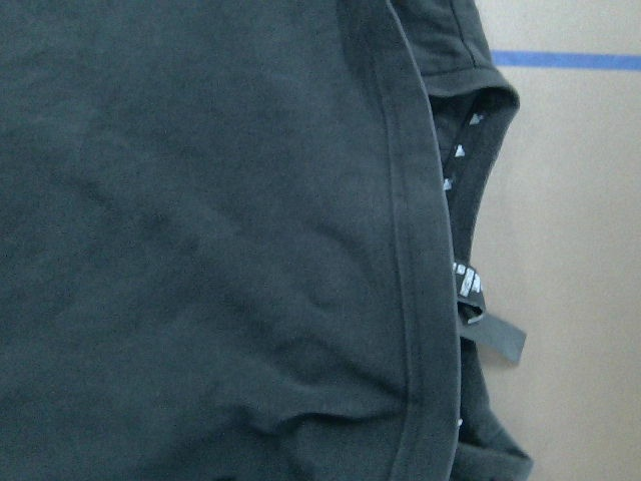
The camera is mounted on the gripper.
**depth of the surface at (172, 395)
A rough figure will do. Tell me briefly.**
Maybe 8 inches.

**How far away from the viewer does the surface at (221, 59) sit? A rough figure will do. Tell me briefly.**
10 inches or so.

**The surface at (215, 150) is less than 3.9 inches from camera, true?**
No.

**Judging from the image, how far is the surface at (164, 257) from the surface at (485, 156)? A rough figure will do. Tell me briefly.**
Best guess: 7 inches.

**Need depth of the surface at (268, 466) from the camera. A rough figure will do. Tell me briefly.**
Approximately 8 inches.

**i need the depth for the surface at (593, 454)
A rough figure will do. Answer in a sentence.**
It's 8 inches away.

**Calculate the distance from the surface at (172, 395) to the surface at (593, 454). A rough figure will do. Tell me briefly.**
Looks like 8 inches.

**Compute the depth of the surface at (485, 156) in camera coordinates. A rough figure will do. Tell me briefly.**
Depth: 10 inches.

